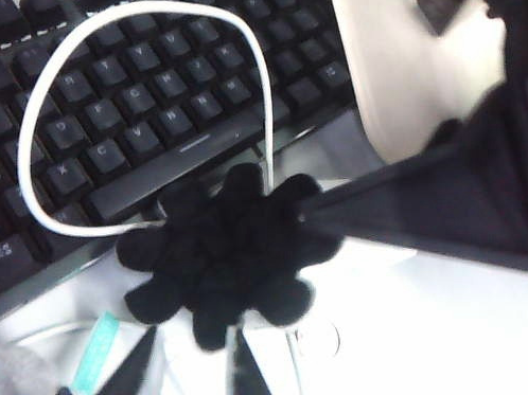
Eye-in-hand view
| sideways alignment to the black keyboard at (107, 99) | 0.057 m left |
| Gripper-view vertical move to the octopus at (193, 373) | Down |
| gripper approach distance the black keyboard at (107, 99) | 0.148 m |
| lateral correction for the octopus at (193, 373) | Left |
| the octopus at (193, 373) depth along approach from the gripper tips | 0.079 m |
